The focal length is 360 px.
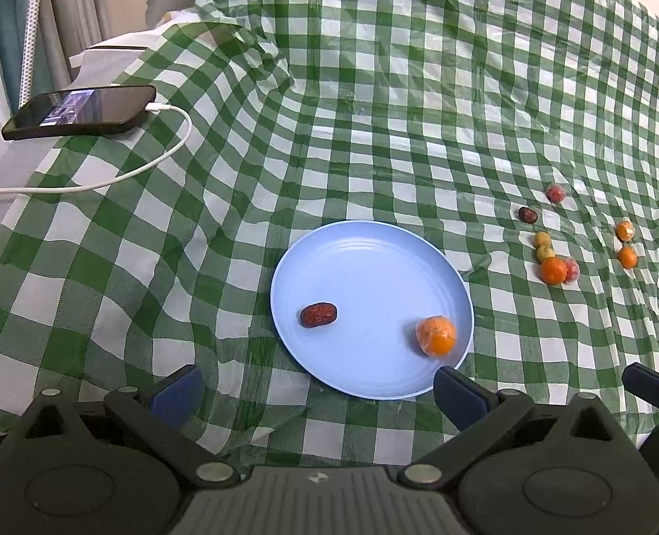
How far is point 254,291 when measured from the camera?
0.34 metres

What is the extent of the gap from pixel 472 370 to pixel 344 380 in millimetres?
130

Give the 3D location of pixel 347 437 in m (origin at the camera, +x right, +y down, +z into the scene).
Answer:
(0.016, 0.142, 0.273)

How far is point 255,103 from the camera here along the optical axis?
483mm

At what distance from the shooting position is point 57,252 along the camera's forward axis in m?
0.18

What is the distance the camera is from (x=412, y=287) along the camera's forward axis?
1.205 feet

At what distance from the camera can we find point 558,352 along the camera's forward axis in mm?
333

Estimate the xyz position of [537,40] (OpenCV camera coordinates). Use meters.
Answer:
(0.400, -0.441, 0.488)

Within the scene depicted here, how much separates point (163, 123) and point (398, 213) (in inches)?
11.78

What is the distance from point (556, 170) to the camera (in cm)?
53.1

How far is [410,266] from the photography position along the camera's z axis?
0.38 m

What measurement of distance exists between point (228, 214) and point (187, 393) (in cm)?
27.3

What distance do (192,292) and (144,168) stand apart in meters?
0.12

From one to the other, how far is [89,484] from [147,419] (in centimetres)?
2.9

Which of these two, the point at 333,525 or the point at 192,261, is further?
the point at 192,261

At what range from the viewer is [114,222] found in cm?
22.9

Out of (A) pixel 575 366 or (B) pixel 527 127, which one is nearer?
(A) pixel 575 366

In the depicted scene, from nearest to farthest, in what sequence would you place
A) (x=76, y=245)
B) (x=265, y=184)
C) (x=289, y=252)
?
(x=76, y=245) < (x=289, y=252) < (x=265, y=184)

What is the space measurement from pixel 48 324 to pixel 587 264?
0.62m

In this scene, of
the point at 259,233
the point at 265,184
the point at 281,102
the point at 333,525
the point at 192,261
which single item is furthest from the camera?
the point at 281,102

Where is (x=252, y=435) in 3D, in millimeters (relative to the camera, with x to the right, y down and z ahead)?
(-61, 132, 252)

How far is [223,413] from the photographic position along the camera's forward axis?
0.25 m

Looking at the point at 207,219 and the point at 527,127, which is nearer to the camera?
the point at 207,219
